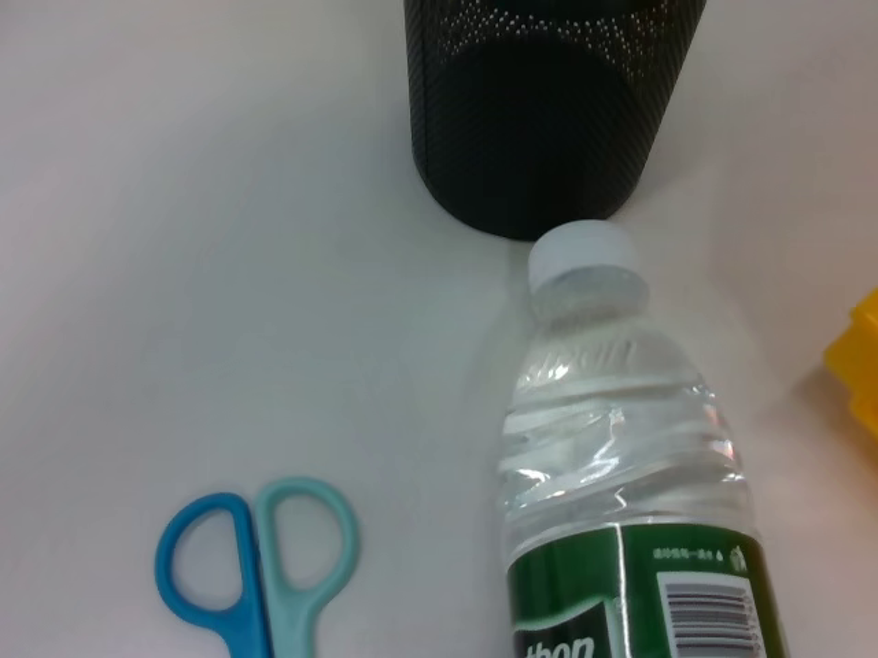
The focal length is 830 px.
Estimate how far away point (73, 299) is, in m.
0.255
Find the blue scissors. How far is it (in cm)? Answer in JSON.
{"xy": [261, 561], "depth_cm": 22.0}
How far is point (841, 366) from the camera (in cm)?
20.8
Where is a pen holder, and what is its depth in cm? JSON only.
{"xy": [549, 125], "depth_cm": 21.3}
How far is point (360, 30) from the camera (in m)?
0.300
